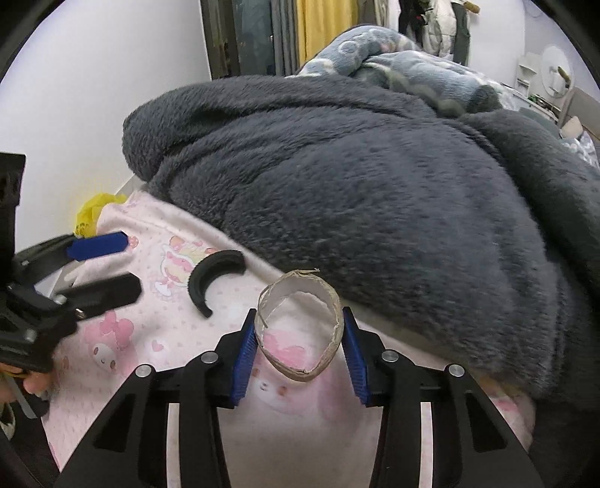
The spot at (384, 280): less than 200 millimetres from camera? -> Yes
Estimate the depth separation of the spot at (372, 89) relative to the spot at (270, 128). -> Roughly 96 millimetres
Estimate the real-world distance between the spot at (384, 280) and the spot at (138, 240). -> Roughly 214 millimetres
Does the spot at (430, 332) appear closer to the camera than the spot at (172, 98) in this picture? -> Yes
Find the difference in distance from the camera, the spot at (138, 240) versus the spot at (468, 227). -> Roughly 87 millimetres
